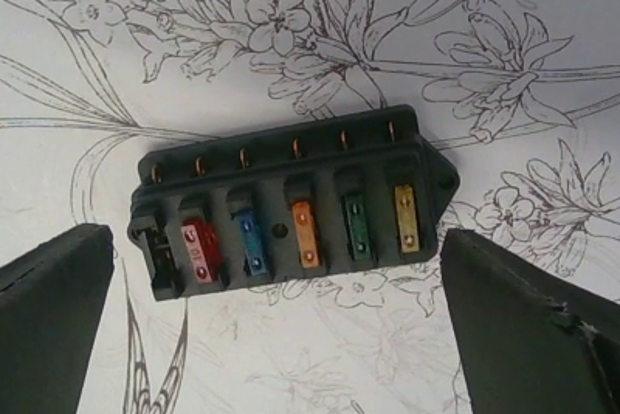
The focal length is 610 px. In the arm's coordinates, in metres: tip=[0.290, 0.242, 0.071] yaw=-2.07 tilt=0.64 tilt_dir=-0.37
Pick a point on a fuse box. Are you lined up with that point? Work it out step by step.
Fuse box: pixel (289, 220)
Where the gripper would land if lowered vertically: (279, 198)
Gap right in the picture ≈ 0.003 m
Gap up in the picture ≈ -0.006 m
Picture right, in the arm's axes = (cos(yaw), sin(yaw)) = (cos(-2.07), sin(-2.07)) = (-0.479, -0.878)
Picture up, in the arm's axes = (-sin(yaw), cos(yaw)) = (0.878, -0.479)
Move = gap right × picture right + gap up × picture up = 0.003 × (-0.479, -0.878) + (-0.006) × (0.878, -0.479) = (-0.007, 0.000) m
Goal = tip + move = (0.290, 0.242) + (-0.007, 0.000) = (0.283, 0.242) m
Length of the move = √((-0.007)² + 0.000²) = 0.007 m
Lined up (within 0.02 m)? 0.007 < 0.02, so yes
